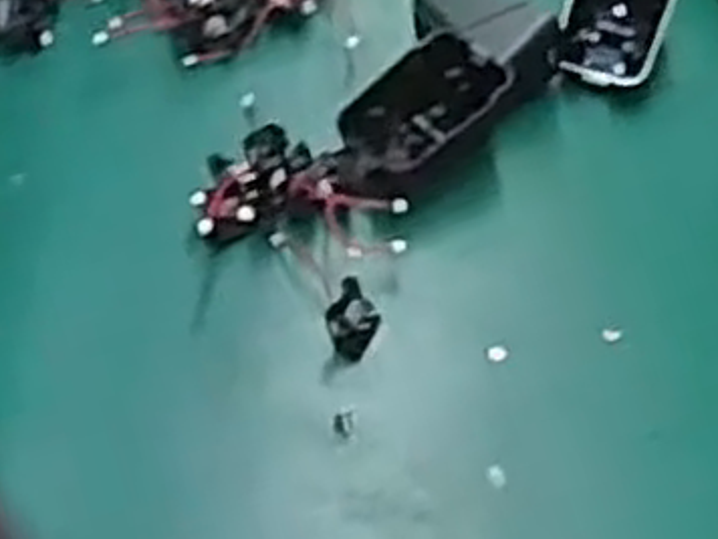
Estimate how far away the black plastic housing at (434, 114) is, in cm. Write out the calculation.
Edges: (355, 164), (484, 54)
True span ≈ 7.0 cm
Span in the image = √((484 − 355)² + (164 − 54)²) = 170 px
Focal length ≈ 1480 px
Distance = focal length × true span / span in the image = 1480 × 7.0 / 170 = 60.9 cm
